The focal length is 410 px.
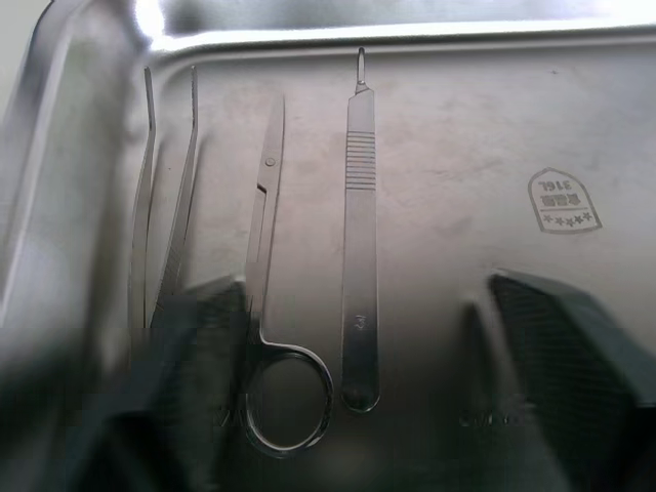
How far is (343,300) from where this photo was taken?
0.107m

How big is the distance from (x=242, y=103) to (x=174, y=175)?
34 mm

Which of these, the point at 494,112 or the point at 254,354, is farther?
the point at 494,112

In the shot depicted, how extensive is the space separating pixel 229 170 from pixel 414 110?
0.064m

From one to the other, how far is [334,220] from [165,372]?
0.067 metres

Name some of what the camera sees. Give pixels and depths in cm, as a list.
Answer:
- scalpel handle [356, 232]: 11.5 cm

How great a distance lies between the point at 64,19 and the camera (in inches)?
4.57

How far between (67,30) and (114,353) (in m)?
0.093

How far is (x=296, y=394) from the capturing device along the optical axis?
0.314 feet

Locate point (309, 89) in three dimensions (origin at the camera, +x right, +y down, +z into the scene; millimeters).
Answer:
(-7, -52, 135)

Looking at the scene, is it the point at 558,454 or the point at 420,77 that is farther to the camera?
the point at 420,77

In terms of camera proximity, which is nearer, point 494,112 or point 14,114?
point 14,114

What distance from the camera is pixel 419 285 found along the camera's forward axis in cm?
10.8

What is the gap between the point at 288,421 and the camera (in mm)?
92

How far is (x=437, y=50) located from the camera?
0.142m

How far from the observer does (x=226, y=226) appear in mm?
114

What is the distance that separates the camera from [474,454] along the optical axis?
90 mm

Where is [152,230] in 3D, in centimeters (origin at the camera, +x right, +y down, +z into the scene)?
(-4.9, -0.4, 11.2)
